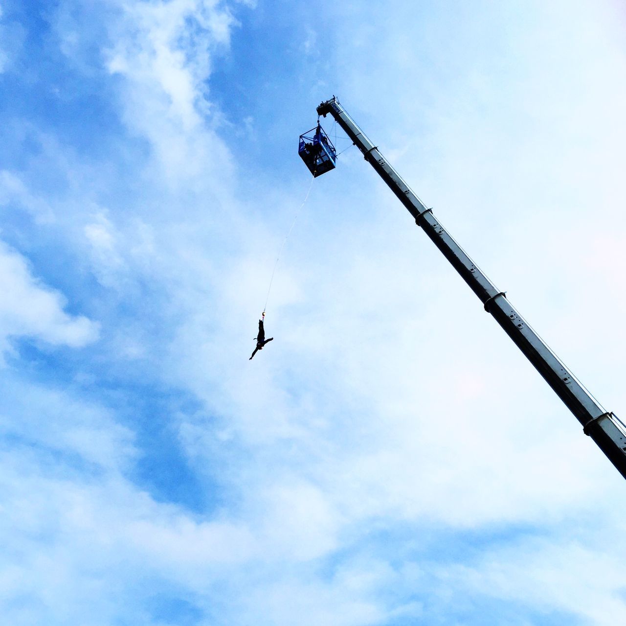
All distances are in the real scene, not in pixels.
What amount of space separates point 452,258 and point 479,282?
1695 mm

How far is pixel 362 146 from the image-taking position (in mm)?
23766

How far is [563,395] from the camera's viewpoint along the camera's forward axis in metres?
12.8

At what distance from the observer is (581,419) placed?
40.2ft

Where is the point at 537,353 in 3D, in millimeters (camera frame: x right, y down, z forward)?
(7043, 1260, 13664)

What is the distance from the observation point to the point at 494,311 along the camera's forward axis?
50.3 feet

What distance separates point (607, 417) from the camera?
11.7 metres

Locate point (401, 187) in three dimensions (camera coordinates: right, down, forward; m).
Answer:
(4.13, -5.88, 20.36)

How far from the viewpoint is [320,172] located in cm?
2827

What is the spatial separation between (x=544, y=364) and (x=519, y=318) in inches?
71.6

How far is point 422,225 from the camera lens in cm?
1884

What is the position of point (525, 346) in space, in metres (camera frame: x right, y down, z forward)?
(6.89, 1.08, 14.08)

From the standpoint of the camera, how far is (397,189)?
20.5 m

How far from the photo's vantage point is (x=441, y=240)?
1786 centimetres
